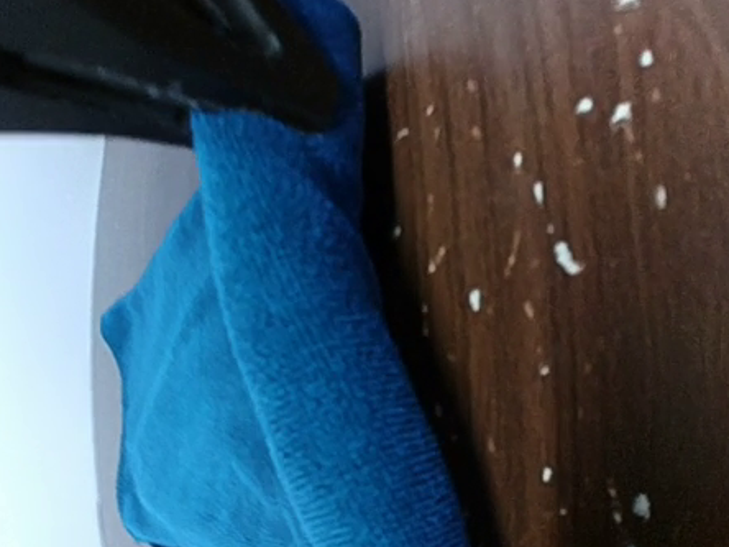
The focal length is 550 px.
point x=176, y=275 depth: 21.5 cm
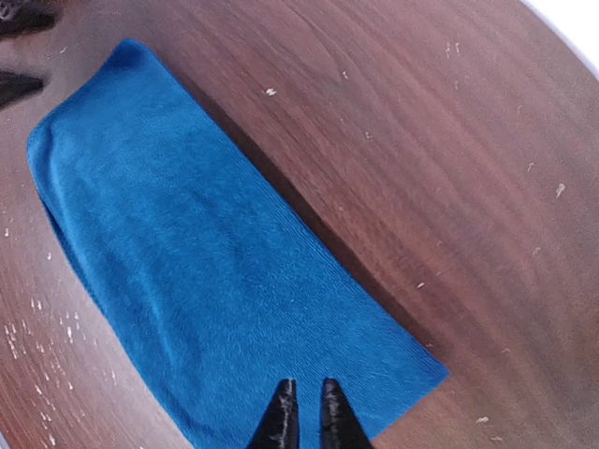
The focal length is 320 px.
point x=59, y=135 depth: 19.4 cm
